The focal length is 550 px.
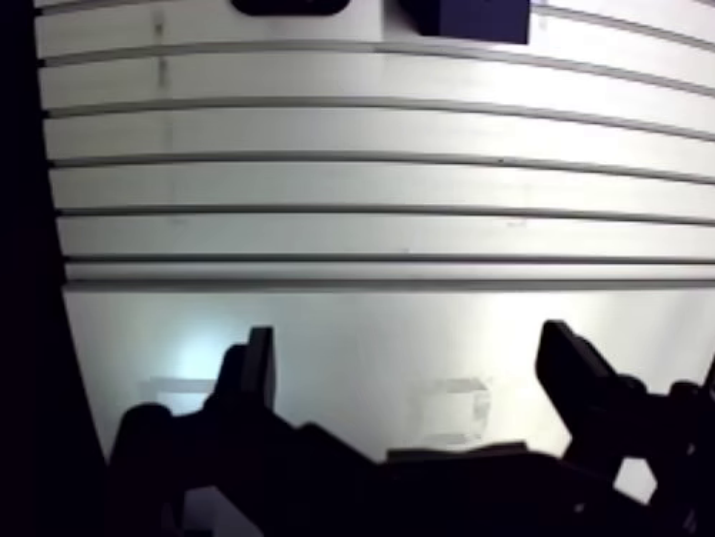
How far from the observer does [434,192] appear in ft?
1.685

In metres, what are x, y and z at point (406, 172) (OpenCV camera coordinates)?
(0.045, -0.089, 0.502)

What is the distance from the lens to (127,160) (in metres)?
0.474

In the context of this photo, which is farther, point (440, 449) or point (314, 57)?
point (440, 449)

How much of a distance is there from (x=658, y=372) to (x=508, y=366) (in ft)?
0.729

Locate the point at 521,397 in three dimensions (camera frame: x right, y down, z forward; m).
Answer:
(0.196, 0.152, 0.619)

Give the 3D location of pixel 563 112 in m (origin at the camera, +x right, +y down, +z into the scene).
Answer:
(0.203, -0.152, 0.496)

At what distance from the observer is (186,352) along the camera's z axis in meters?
0.548

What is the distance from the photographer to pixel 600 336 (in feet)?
1.934

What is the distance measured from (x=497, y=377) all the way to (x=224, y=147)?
0.384m

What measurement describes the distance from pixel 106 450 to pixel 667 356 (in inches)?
28.06

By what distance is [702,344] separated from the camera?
612 mm

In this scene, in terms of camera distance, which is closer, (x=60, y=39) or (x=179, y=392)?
(x=60, y=39)

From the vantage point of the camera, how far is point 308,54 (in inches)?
17.69

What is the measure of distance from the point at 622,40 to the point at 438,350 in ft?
1.238

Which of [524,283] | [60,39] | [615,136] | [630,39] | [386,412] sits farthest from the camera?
[386,412]

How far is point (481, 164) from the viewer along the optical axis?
1.670 ft

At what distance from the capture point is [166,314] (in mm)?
527

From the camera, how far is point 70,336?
530 mm

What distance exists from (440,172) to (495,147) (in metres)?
0.059

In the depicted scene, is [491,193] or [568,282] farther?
[568,282]

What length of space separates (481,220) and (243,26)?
0.946 ft

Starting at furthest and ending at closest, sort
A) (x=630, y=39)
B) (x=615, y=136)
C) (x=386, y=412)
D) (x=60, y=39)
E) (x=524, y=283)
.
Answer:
(x=386, y=412) → (x=524, y=283) → (x=615, y=136) → (x=630, y=39) → (x=60, y=39)
